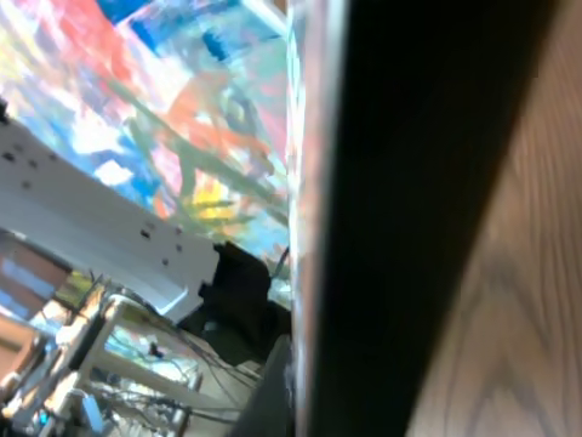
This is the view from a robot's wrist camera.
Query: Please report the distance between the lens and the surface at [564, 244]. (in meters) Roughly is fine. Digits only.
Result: 0.29
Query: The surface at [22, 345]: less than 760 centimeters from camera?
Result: yep
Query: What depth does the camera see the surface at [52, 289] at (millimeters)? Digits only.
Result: 1643
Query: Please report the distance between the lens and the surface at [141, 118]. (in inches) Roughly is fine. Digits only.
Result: 40
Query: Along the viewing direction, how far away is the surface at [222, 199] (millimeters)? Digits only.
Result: 1217
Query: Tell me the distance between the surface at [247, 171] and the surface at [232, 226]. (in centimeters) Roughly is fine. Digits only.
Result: 28
